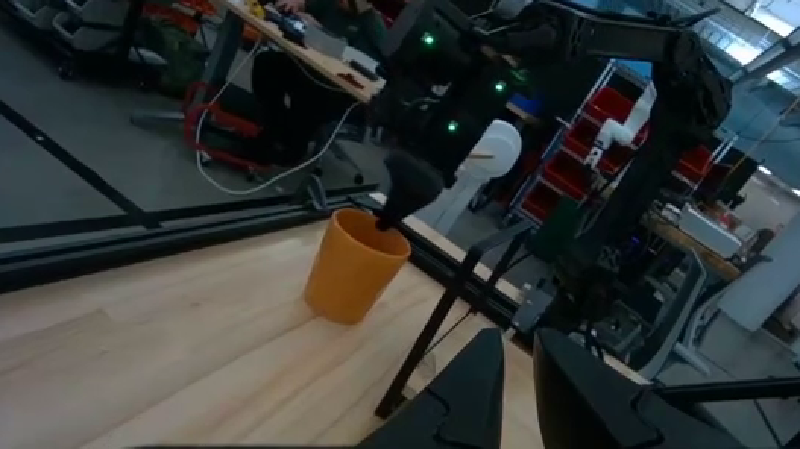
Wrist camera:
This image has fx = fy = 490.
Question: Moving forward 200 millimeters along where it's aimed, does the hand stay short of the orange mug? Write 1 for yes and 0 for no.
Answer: 1

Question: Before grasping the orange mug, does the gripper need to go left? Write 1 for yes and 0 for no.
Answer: 1

